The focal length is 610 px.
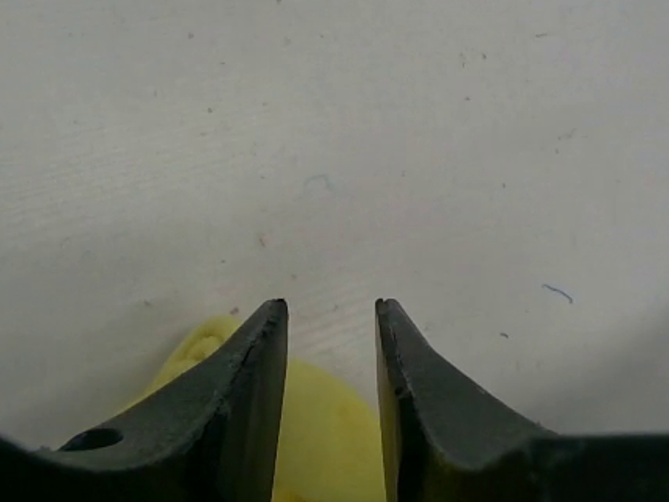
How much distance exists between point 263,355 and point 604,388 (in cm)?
28.8

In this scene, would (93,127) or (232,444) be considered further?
(93,127)

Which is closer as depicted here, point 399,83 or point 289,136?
point 289,136

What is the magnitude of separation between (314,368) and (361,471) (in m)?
0.04

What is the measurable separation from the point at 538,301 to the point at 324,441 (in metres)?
0.15

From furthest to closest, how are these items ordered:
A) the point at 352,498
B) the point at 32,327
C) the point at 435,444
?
the point at 352,498 > the point at 32,327 > the point at 435,444

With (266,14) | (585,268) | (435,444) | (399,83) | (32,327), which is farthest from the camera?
(585,268)

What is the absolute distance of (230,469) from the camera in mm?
80

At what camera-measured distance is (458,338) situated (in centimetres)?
29.3

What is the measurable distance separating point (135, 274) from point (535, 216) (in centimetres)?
20.4

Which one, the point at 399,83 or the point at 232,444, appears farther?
the point at 399,83

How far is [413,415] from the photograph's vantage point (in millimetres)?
82

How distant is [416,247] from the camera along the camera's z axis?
0.28 meters

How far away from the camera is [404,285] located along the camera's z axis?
28.1cm

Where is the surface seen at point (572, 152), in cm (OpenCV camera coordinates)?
(13.6, -5.6, 33.7)

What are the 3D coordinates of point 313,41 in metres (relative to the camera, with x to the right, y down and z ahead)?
(-0.009, -0.093, 0.265)

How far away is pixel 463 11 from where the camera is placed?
1.000ft

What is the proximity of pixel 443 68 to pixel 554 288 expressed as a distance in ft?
0.43

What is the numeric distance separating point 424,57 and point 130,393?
0.20 meters

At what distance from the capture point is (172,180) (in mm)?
235

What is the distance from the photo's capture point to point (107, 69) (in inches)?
8.87

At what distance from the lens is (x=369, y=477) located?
23.2 centimetres

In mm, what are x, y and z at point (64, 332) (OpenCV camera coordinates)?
(-93, 28, 217)
